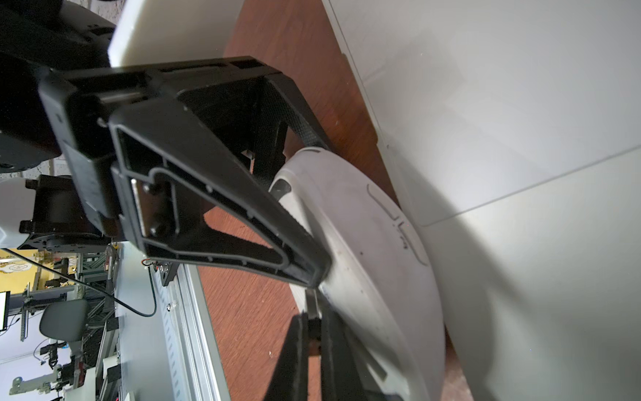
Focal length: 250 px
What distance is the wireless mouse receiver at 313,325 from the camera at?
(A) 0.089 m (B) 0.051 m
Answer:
(A) 0.089 m
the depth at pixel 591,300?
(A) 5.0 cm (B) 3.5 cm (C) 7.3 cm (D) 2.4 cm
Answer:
(C) 7.3 cm
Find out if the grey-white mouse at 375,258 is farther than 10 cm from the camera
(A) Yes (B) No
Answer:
(B) No
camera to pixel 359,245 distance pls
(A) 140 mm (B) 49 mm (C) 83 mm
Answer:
(C) 83 mm
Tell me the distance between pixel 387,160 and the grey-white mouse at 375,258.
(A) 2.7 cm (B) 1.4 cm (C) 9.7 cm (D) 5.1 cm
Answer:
(D) 5.1 cm
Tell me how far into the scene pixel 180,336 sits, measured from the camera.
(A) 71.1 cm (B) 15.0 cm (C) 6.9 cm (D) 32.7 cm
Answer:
(D) 32.7 cm
